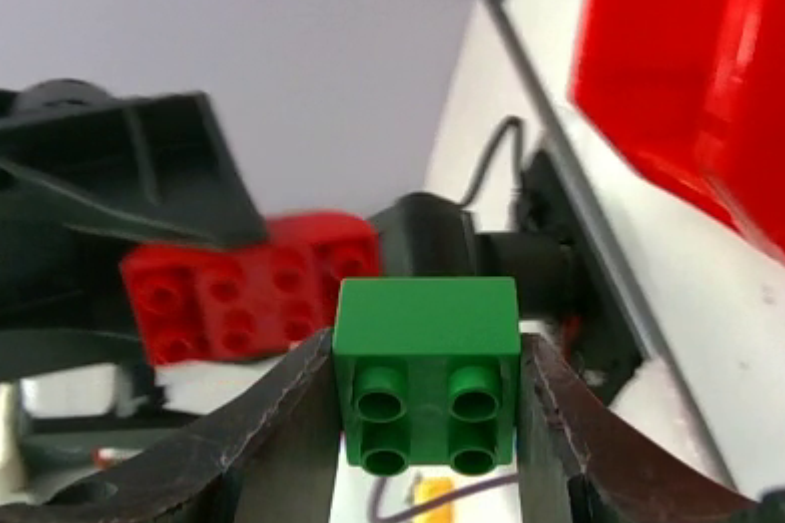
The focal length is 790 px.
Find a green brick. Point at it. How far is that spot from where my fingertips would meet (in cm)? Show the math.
Where the fingertips would meet: pixel (430, 346), depth ≈ 14.9 cm
Green brick: pixel (427, 351), depth ≈ 12.8 cm
Forward = object depth − fingertip depth = 12.8 − 14.9 = -2.1 cm
Right of the fingertips ≈ 0.0 cm
Down from the fingertips ≈ -0.2 cm
Distance = √(forward² + right² + down²) = √((-2.1)² + 0.0² + (-0.2)²) = 2.1 cm
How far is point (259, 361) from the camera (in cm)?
21.7
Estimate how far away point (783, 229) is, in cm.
29.7
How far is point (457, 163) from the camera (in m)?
0.789
